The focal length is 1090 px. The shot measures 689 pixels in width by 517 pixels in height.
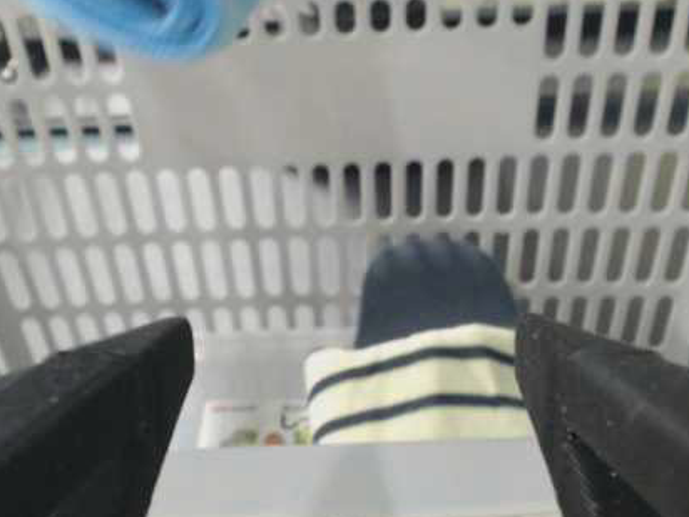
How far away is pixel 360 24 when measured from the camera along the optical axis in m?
0.435

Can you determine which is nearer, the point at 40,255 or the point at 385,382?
the point at 385,382

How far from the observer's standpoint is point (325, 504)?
0.748ft

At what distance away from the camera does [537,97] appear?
457mm

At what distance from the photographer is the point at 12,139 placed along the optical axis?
1.552ft

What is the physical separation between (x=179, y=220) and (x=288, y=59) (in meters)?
0.097

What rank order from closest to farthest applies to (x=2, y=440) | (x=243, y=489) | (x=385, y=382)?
(x=2, y=440), (x=243, y=489), (x=385, y=382)

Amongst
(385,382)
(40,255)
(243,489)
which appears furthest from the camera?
(40,255)

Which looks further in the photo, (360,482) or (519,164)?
(519,164)

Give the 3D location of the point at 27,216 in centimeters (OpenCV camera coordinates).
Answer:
(-14.5, -1.9, 49.6)

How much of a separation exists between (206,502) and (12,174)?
0.293 metres

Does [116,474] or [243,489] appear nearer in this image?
[116,474]

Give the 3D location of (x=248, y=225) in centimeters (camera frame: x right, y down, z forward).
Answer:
(-4.3, -1.5, 48.7)

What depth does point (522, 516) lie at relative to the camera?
22.8 cm

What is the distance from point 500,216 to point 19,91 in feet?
0.700

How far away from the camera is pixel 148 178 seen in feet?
1.559

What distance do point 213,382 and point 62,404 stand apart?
0.396 metres

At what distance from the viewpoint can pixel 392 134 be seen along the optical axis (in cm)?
46.7

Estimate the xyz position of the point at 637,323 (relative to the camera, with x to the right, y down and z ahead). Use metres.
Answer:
(0.142, 0.032, 0.527)

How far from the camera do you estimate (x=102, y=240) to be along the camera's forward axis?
49.6cm

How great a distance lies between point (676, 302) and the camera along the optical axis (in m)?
0.508

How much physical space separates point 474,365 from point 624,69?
153 mm
